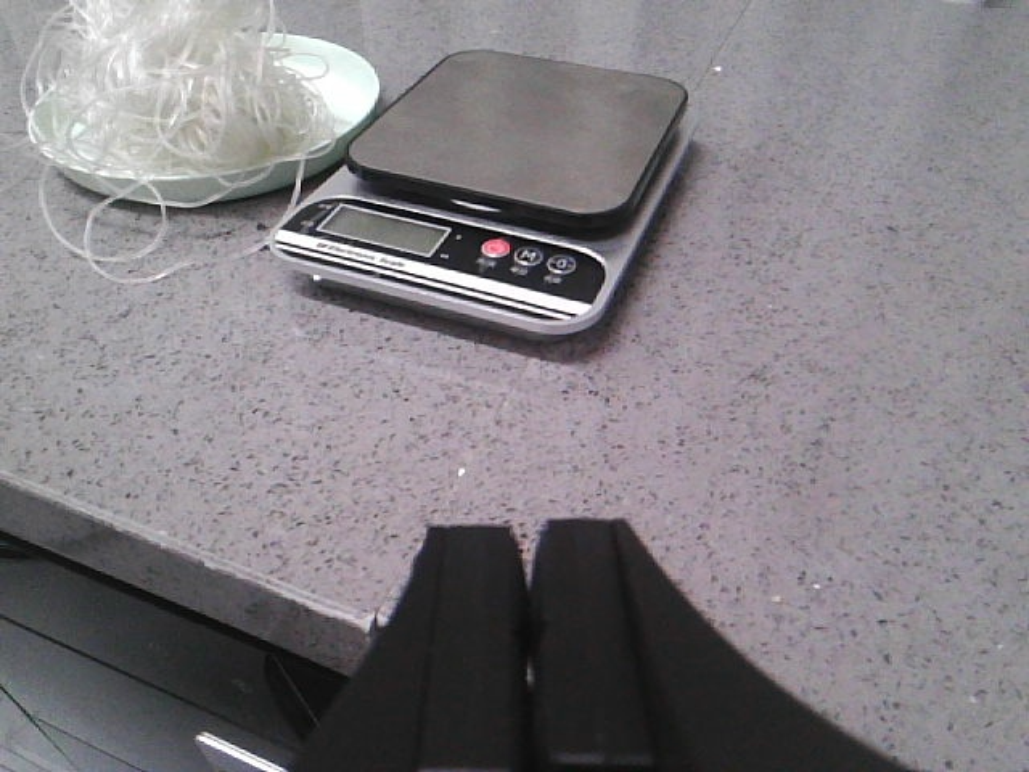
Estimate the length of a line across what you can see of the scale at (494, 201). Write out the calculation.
Physical span ≈ 14.3 cm
Opposite edges: (351, 145), (650, 221)
Apparent span = √((650 − 351)² + (221 − 145)²) = 309 px
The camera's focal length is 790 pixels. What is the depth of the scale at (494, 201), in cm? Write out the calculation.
Distance from the camera = focal length × physical span ÷ apparent span = 790 × 14.3 ÷ 309 = 36.6 cm
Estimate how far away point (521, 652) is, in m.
0.082
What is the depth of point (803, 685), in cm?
21.9
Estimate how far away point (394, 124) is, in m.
0.387
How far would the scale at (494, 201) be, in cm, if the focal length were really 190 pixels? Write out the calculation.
Distance from the camera = focal length × physical span ÷ apparent span = 190 × 14.3 ÷ 309 = 8.8 cm
